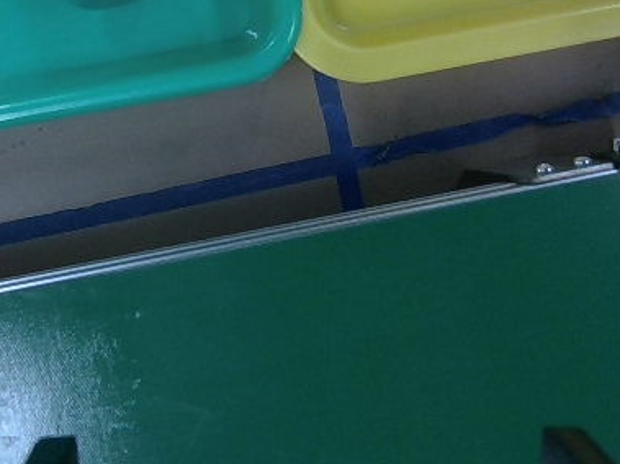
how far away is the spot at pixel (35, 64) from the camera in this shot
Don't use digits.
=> three hundred seventeen millimetres
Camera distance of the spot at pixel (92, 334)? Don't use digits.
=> two hundred seventy-seven millimetres
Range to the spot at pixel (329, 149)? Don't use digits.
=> three hundred forty-four millimetres
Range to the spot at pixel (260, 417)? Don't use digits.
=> two hundred eighty-nine millimetres
